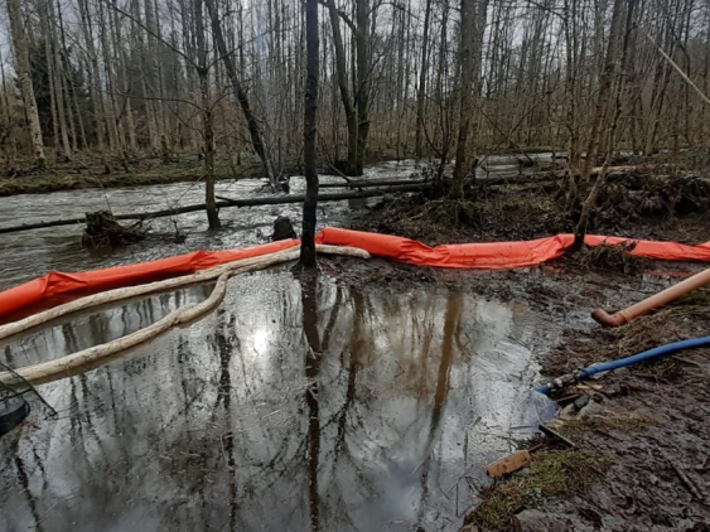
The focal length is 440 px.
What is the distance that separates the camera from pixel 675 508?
7.19ft

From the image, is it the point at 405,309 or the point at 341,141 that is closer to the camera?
the point at 405,309

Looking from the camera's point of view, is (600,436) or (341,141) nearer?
(600,436)

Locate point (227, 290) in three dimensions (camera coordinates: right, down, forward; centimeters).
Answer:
(-158, 30, 531)

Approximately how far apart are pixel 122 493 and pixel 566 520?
7.18ft

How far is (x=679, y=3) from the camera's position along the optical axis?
1520 cm

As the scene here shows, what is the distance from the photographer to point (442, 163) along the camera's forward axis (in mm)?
8939

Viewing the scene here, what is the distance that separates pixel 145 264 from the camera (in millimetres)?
5659

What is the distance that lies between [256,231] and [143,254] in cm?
220

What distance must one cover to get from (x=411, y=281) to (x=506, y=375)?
223 cm

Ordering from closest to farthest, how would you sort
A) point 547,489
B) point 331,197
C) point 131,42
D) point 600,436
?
point 547,489
point 600,436
point 331,197
point 131,42

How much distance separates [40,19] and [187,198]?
16.3 meters

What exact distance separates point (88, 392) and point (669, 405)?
154 inches

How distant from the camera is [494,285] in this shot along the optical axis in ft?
18.2

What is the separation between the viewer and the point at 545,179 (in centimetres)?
1019

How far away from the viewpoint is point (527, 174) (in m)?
11.4

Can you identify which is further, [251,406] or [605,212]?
[605,212]

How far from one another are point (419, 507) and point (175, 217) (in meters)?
8.40

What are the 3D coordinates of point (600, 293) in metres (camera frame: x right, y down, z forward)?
(2.68, 0.30, 5.28)

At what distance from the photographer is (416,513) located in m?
2.25

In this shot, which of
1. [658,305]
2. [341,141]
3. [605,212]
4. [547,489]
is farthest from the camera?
[341,141]

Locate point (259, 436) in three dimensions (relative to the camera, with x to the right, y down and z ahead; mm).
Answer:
(-612, 1075, 2742)

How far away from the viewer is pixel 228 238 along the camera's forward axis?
7.87m
